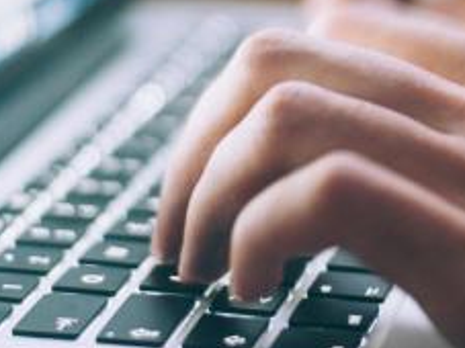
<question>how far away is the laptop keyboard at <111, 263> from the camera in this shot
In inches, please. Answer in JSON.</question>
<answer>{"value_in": 18.9}</answer>
